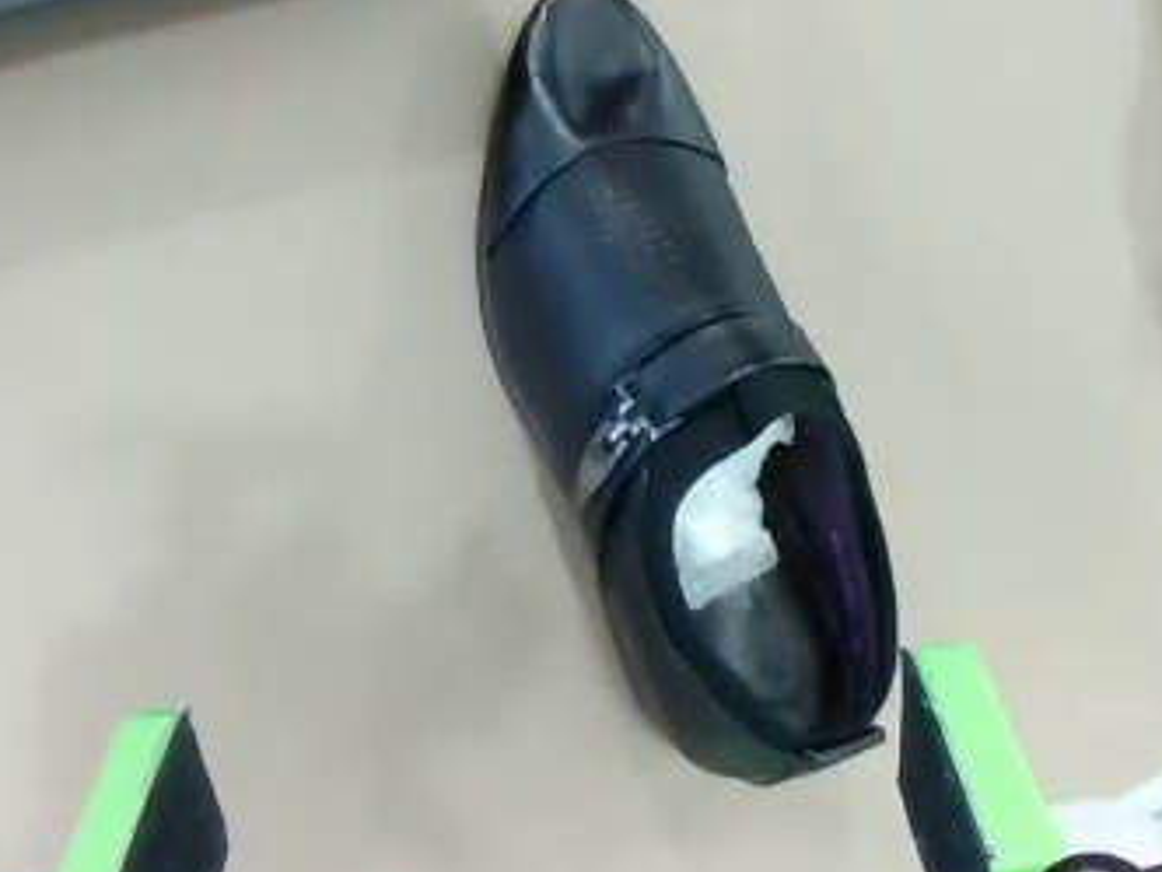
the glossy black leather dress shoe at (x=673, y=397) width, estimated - 9 cm
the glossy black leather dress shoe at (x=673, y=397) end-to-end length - 26 cm
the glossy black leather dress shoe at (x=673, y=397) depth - 37 cm
